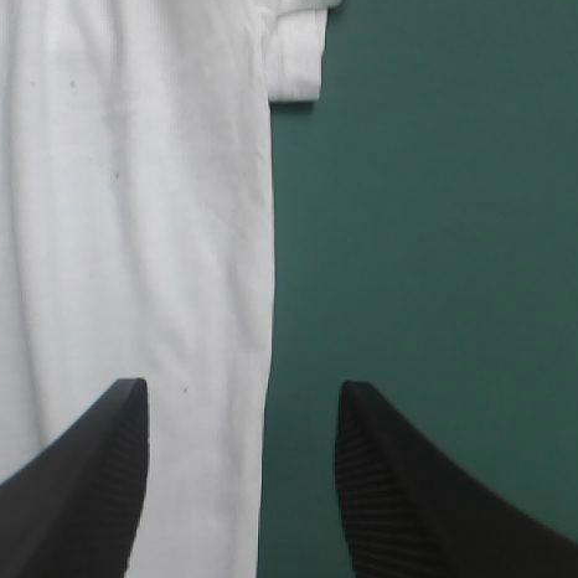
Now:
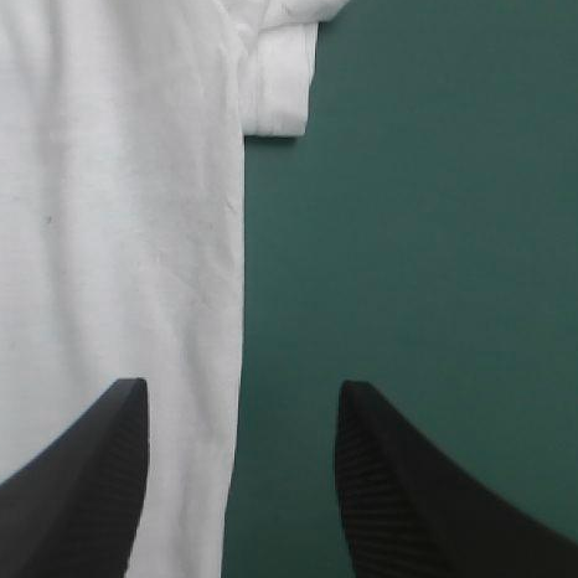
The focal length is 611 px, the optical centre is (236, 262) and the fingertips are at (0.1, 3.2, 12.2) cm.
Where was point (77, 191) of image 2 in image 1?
[138, 152]
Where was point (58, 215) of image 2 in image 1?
[124, 170]
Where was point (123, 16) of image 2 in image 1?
[169, 10]
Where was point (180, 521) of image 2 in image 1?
[227, 416]
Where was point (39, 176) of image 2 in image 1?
[108, 141]
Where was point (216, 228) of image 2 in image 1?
[249, 174]
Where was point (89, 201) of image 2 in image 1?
[148, 160]
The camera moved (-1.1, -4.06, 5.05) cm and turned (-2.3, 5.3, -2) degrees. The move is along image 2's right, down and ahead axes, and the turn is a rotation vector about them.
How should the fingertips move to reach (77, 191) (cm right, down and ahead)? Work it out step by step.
In image 1: (138, 152)
Lens distortion: small
Without the rotation = (138, 152) rotated by (2.3, -5.3, 2) degrees = (82, 120)
Parallax in y = 120 - 191 = -71 px
Pixels from centre = 120 - 262 = -142 px
Depth = (focal length * move down - pixels from centre * move ahead) / parallax = (611 * (-4.06) - (-142) * 5.05) / (-71) = (-2480.66 - (-717.1)) / (-71) = -1763.56 / (-71) = 24.8 cm
Right of the camera = (x - centre x) * depth / focal length = (77 - 236) * 24.8 / 611 = -6.5 cm
Down from the camera = (y - centre y) * depth / focal length = (191 - 262) * 24.8 / 611 = -2.9 cm
Offset = (right, down, depth) - fingertips = (-6.5, -2.9, 24.8) - (0.1, 3.2, 12.2) = (-6.6, -6.1, 12.6) cm
Between the fingers? no
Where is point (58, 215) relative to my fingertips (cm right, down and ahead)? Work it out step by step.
In image 1: (124, 170)
Lens distortion: small
Without the rotation = (124, 170) rotated by (2.3, -5.3, 2) degrees = (67, 137)
Parallax in y = 137 - 215 = -78 px
Pixels from centre = 137 - 262 = -125 px
Depth = (focal length * move down - pixels from centre * move ahead) / parallax = (611 * (-4.06) - (-125) * 5.05) / (-78) = (-2480.66 - (-631.25)) / (-78) = -1849.41 / (-78) = 23.7 cm
Right of the camera = (x - centre x) * depth / focal length = (58 - 236) * 23.7 / 611 = -6.9 cm
Down from the camera = (y - centre y) * depth / focal length = (215 - 262) * 23.7 / 611 = -1.8 cm
Offset = (right, down, depth) - fingertips = (-6.9, -1.8, 23.7) - (0.1, 3.2, 12.2) = (-7.0, -5.0, 11.5) cm
Between the fingers? no
